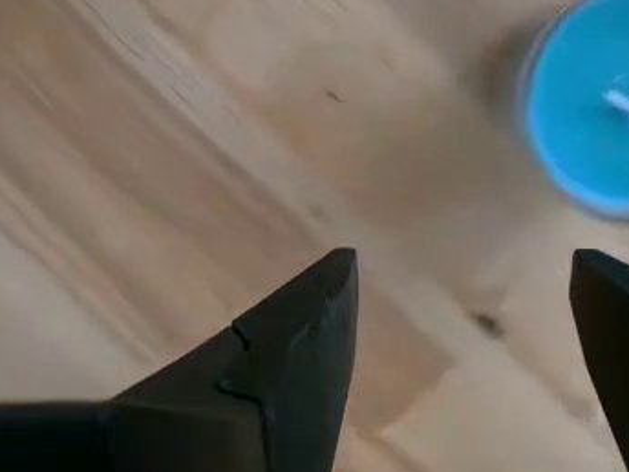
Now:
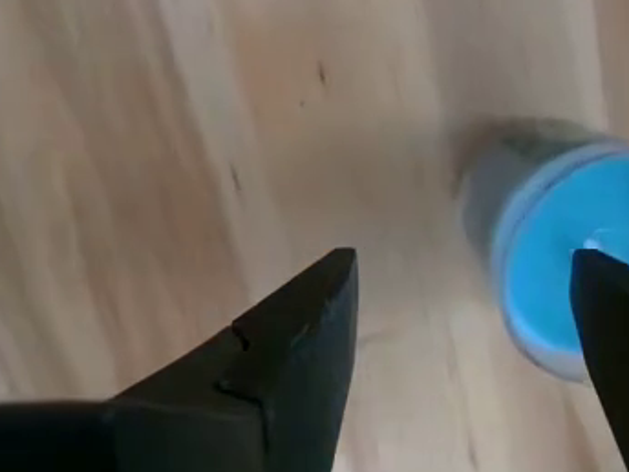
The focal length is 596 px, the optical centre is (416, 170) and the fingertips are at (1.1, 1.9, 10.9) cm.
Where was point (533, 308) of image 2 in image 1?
[588, 175]
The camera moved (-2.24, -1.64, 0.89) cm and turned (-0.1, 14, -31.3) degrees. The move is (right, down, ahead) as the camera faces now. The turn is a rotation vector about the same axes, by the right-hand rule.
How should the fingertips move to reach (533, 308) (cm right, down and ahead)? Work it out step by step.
In image 1: (588, 175)
Lens distortion: small
With the camera's turn undone = (588, 175) rotated by (0.1, -14, 31.3) degrees = (419, 221)
Disparity in x = 419 − 533 = -114 px
Pixels from centre = 419 − 416 = 3 px
Depth = (focal length × move right − pixels from centre × move ahead) / disparity = (596 × (-2.24) − 3 × 0.89) / (-114) = (-1335.04 − 2.67) / (-114) = -1337.71 / (-114) = 11.7 cm
Right of the camera = (x − centre x) × depth / focal length = (533 − 416) × 11.7 / 596 = 2.3 cm
Down from the camera = (y − centre y) × depth / focal length = (308 − 170) × 11.7 / 596 = 2.7 cm
From the fingertips = (right, down, depth) − fingertips = (2.3, 2.7, 11.7) − (1.1, 1.9, 10.9) = (1.2, 0.8, 0.8) cm
Between the fingers? maybe
